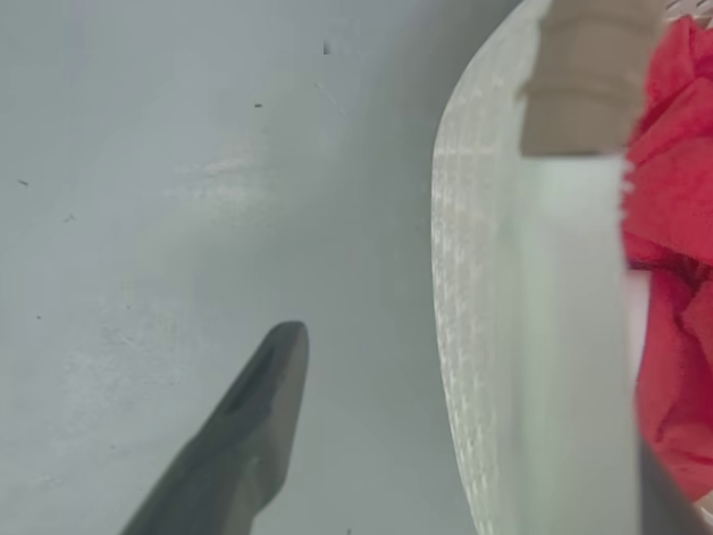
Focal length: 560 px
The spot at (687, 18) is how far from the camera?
approx. 190 mm

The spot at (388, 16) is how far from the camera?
approx. 187 mm

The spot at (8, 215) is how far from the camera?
approx. 192 mm

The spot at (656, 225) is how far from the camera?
approx. 173 mm

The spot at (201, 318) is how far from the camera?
approx. 198 mm

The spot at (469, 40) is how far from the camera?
approx. 188 mm

